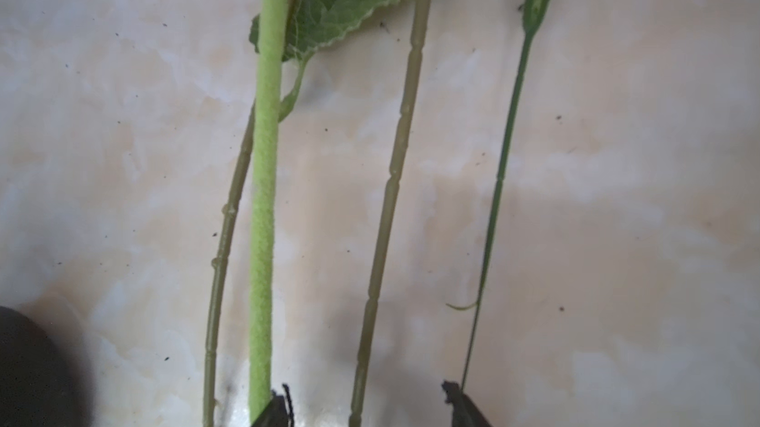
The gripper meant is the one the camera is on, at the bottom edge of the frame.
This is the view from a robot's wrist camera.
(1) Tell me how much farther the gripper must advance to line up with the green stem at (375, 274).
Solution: Close to 0.038 m.
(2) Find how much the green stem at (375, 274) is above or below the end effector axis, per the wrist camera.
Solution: A correction of 0.025 m up.
